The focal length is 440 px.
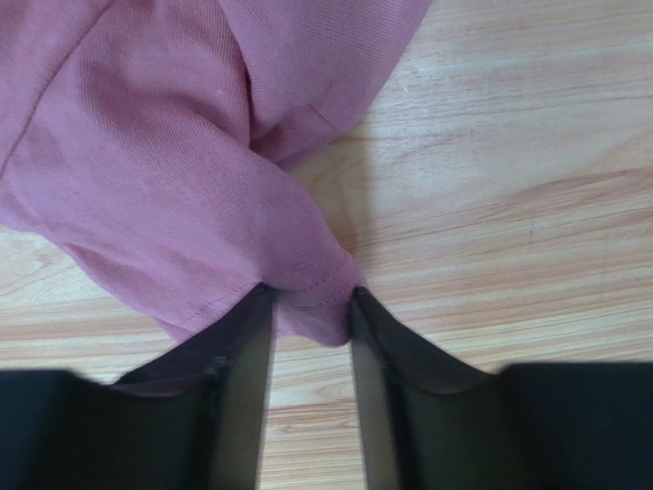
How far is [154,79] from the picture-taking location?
0.398ft

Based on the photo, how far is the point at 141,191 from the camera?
126mm

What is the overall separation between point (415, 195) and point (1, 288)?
0.549 ft

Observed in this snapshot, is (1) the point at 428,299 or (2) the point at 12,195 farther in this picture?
(1) the point at 428,299

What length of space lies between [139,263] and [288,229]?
5.9cm

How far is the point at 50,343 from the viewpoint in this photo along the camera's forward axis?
0.605 ft

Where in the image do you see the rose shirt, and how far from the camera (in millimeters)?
(157, 173), 122 millimeters

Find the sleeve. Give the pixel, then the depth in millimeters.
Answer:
(315, 296), 141 millimeters

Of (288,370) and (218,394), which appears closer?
(218,394)

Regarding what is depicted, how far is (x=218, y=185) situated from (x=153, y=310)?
0.216 ft

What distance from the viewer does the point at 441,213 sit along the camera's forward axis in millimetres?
161

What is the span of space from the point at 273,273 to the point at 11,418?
4.09 inches

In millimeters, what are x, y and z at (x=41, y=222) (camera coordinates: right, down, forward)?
(-97, -8, 145)

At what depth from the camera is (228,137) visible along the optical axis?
0.12m

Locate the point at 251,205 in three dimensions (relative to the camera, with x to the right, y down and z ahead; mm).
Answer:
(-22, -11, 125)

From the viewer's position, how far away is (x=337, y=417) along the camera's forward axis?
0.681 ft

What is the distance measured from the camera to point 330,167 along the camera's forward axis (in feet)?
0.50

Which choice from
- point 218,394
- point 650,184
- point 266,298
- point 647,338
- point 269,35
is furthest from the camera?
point 647,338

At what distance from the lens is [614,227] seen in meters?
0.17
